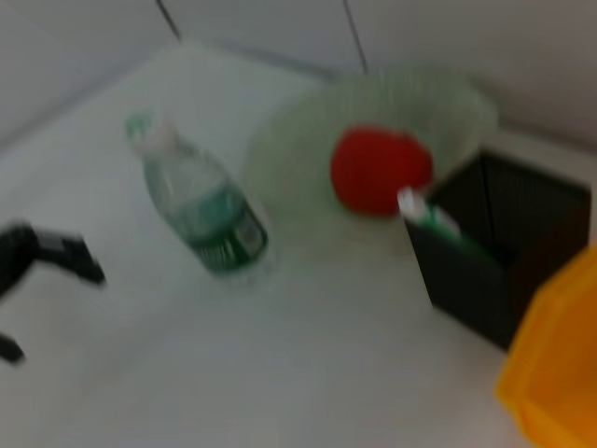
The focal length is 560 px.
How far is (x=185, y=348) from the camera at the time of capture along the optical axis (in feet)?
1.583

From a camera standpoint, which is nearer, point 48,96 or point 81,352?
point 81,352

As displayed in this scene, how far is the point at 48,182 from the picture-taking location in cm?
75.4

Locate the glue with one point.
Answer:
(424, 215)

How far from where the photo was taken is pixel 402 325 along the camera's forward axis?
0.430m

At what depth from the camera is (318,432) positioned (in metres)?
0.394

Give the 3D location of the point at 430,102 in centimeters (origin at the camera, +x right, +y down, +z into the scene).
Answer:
(12.3, -12.0, 55.4)

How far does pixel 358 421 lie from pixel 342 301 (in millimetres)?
103

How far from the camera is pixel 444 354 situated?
402mm

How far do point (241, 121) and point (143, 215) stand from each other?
6.92 inches

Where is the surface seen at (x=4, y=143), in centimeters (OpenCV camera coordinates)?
(-46.4, -12.7, 88.1)

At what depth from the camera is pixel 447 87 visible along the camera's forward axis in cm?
54.4

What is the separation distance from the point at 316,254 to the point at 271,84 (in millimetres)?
329

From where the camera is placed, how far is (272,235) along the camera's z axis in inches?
21.38

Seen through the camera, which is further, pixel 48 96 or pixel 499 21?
pixel 48 96

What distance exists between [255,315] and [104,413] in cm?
14.4

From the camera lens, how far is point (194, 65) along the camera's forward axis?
0.874 metres

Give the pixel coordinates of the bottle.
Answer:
(201, 210)

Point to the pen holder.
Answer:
(485, 253)

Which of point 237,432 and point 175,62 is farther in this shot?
point 175,62
